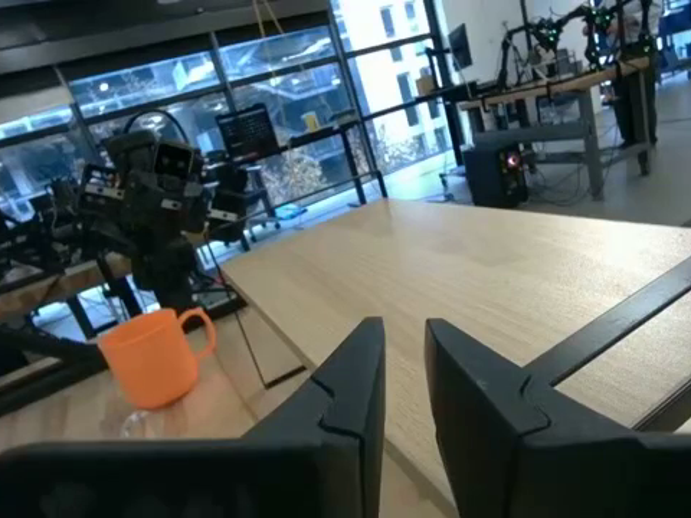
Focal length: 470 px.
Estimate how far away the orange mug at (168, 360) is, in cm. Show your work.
True size ~ 10.5 cm
Edge pixels: (145, 314), (185, 394)
Size in the image = sqrt((185 - 145)**2 + (394 - 314)**2) = 89 px
Distance = focal length * true size / size in the image = 470 * 10.5 / 89 = 55.4 cm
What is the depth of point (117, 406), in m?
0.567
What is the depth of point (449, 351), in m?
0.088
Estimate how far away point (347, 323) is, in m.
0.258
